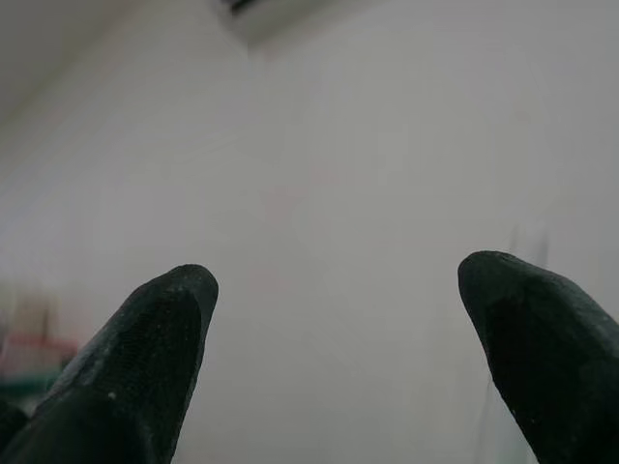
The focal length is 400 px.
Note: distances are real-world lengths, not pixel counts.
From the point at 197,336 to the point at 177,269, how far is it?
0.063ft

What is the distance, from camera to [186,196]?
822 mm

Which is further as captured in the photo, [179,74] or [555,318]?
[179,74]

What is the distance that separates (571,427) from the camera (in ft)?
0.210

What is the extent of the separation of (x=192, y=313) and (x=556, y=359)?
0.068 m

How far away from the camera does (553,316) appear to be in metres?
0.068

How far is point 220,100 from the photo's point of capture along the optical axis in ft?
2.675

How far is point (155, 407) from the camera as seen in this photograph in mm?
63

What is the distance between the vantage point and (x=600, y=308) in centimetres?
6.6

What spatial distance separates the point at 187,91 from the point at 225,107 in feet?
0.363

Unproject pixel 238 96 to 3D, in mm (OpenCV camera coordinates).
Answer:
(-151, -275, 804)

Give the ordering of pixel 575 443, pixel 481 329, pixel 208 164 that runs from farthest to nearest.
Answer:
pixel 208 164 > pixel 481 329 > pixel 575 443

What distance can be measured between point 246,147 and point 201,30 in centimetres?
29.2

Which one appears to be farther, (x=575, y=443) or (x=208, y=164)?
(x=208, y=164)

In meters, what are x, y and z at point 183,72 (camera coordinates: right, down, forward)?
(-0.282, -0.347, 0.860)

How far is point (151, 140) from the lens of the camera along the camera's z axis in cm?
87.6

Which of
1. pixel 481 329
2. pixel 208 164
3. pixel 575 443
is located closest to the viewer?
pixel 575 443

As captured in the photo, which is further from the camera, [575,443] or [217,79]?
[217,79]

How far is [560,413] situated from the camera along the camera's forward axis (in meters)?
0.067

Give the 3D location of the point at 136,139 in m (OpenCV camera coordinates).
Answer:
(-0.401, -0.208, 0.898)

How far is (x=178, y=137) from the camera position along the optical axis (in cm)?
84.4

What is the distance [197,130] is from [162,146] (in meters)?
0.098

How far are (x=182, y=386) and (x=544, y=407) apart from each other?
67 mm
